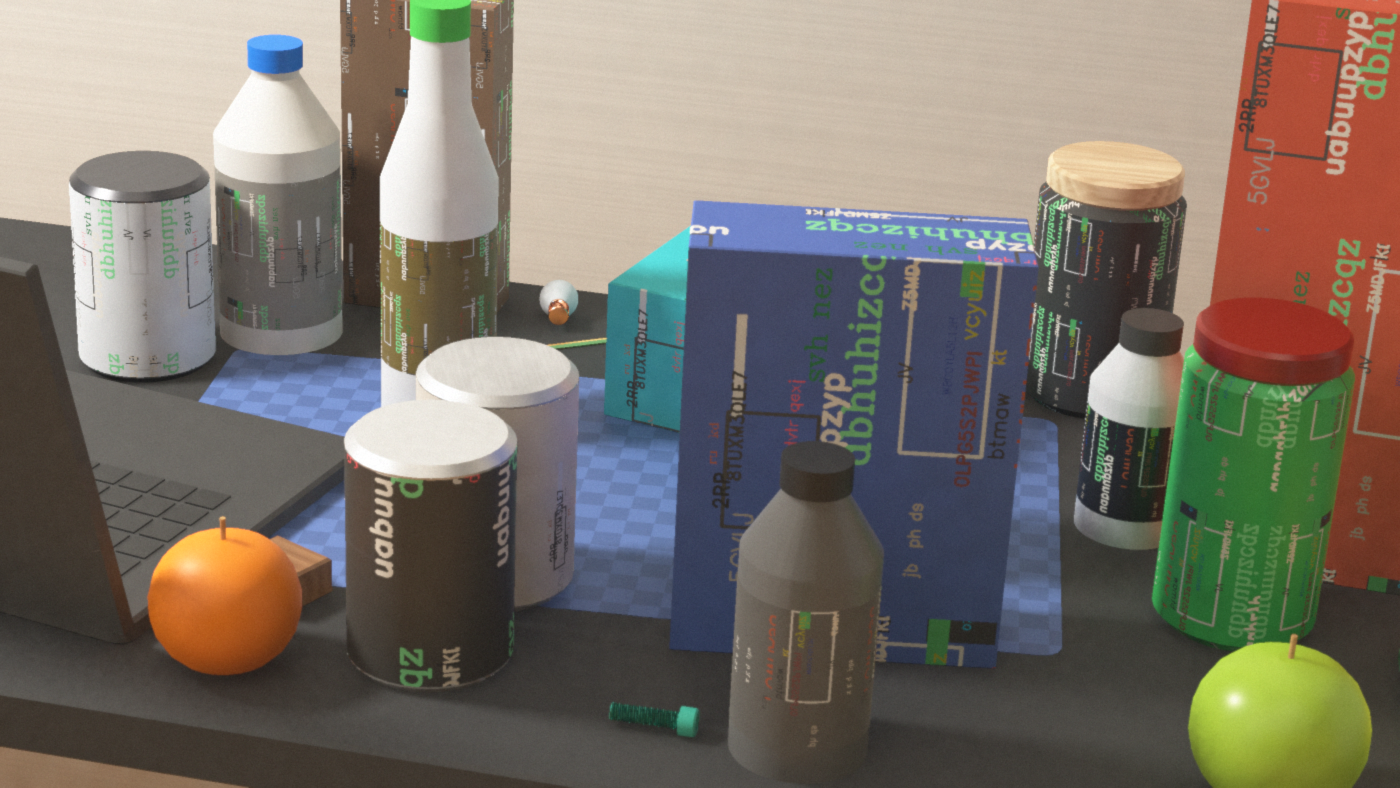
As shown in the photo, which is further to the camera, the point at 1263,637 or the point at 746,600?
the point at 1263,637

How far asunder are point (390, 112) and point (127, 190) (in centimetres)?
17.1

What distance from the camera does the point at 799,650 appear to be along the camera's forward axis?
1.05 meters

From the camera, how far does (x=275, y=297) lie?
1.43m

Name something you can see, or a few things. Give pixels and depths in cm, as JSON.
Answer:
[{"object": "bolt", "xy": [658, 717], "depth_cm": 110.3}, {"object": "can", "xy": [143, 265], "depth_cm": 137.6}]

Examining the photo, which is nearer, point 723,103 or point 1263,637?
point 1263,637

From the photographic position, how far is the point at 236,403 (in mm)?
1388

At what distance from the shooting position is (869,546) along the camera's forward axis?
105.1 cm

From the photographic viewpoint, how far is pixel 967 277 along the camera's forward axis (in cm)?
109.0

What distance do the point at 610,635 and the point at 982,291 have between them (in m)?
0.24

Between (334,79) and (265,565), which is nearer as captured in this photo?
(265,565)

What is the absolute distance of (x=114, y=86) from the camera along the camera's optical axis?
1802 millimetres

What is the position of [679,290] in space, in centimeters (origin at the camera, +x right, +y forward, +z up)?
(-1.1, 135.7, 5.4)

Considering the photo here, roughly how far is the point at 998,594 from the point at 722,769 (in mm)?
157

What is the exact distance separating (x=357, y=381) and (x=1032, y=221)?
1.646ft

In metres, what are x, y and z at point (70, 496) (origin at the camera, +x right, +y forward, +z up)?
(-0.267, 1.098, -0.043)

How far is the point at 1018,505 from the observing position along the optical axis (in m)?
1.32

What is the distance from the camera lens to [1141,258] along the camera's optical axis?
137.7cm
